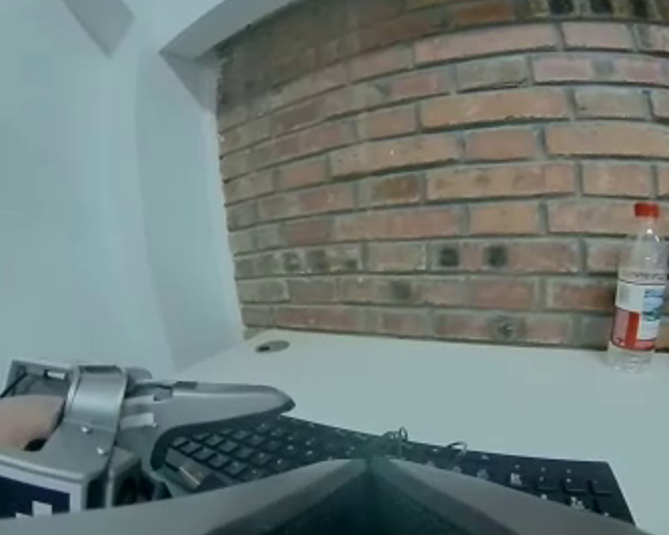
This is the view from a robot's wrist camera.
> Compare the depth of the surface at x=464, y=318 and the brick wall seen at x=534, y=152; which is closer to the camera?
the brick wall seen at x=534, y=152
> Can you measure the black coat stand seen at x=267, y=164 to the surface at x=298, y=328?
I don't see the black coat stand anywhere in the frame.
